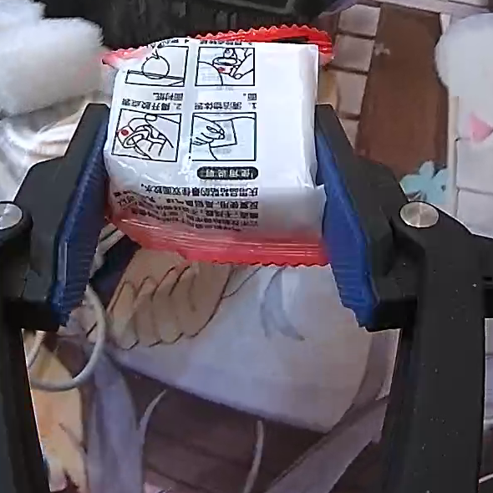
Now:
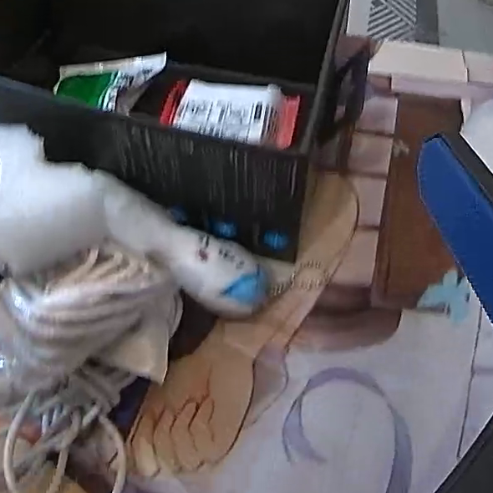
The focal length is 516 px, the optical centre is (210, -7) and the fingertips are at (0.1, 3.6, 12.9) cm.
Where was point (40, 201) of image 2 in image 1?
[39, 39]
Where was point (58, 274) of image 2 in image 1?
[52, 119]
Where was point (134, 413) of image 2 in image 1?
[117, 280]
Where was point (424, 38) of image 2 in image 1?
out of view
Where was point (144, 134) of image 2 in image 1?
out of view
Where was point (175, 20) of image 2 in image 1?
out of view
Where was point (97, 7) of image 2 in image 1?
out of view
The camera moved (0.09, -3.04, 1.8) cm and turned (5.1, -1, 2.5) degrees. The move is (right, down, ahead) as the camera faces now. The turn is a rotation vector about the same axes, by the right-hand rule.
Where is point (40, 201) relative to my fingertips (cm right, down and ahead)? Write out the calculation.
Same point in image 1: (39, 39)
Lens distortion: too large to triangulate
Estimated depth ≈ 14.1 cm
Right of the camera ≈ -5.1 cm
Down from the camera ≈ 6.3 cm
Offset = (right, down, depth) − fingertips = (-5.1, 6.3, 14.1) − (0.1, 3.6, 12.9) = (-5.2, 2.7, 1.2) cm
Between the fingers? no
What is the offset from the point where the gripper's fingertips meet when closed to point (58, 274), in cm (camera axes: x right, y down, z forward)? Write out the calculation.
Same point in image 1: (52, 119)
Lens distortion: too large to triangulate
Estimated depth ≈ 13.4 cm
Right of the camera ≈ -4.6 cm
Down from the camera ≈ 8.5 cm
Offset = (right, down, depth) − fingertips = (-4.6, 8.5, 13.4) − (0.1, 3.6, 12.9) = (-4.7, 4.9, 0.5) cm
Between the fingers? no
